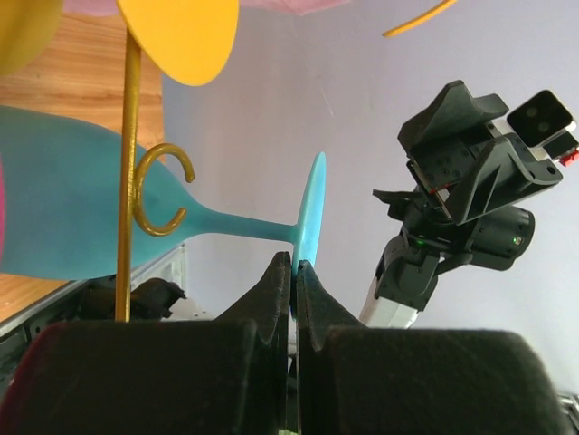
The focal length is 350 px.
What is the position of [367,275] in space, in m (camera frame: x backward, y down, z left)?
(-0.773, 0.120, -0.159)

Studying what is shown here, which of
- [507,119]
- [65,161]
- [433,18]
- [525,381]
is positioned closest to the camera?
[525,381]

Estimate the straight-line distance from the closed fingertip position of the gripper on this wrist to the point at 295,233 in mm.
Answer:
13

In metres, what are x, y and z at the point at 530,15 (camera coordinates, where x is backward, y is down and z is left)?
(-0.560, -0.328, -0.378)

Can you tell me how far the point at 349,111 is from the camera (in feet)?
2.207

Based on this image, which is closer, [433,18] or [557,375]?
[433,18]

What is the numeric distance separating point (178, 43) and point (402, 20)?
61.3 cm

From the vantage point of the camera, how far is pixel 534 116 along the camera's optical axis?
1.073 feet

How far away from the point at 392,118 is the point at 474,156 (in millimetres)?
378

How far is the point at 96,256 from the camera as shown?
14.8 centimetres

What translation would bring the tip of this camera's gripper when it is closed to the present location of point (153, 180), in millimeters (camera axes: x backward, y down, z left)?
(-8, -36, 62)

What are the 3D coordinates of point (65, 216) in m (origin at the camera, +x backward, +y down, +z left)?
(-0.141, -0.002, 0.092)

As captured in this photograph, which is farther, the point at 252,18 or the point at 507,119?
the point at 252,18

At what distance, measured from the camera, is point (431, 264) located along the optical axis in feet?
1.233

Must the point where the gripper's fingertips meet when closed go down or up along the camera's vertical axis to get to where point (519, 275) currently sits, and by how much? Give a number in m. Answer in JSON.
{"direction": "down", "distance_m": 0.091}

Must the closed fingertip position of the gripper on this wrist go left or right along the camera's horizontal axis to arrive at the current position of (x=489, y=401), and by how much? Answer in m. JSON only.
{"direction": "right", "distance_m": 0.018}

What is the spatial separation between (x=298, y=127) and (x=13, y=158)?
0.600 meters

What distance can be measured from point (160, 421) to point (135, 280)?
0.702 metres

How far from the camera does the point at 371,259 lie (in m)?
0.759

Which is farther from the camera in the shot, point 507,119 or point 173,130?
point 173,130

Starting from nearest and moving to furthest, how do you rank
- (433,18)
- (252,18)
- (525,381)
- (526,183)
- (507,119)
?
(525,381), (526,183), (507,119), (433,18), (252,18)

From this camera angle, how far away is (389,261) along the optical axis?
15.81 inches

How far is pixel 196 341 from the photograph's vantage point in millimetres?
33

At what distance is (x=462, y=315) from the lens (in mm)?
748

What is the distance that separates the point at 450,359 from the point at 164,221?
14.1cm

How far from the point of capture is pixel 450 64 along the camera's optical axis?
60.9cm

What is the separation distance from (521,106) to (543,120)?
0.081 feet
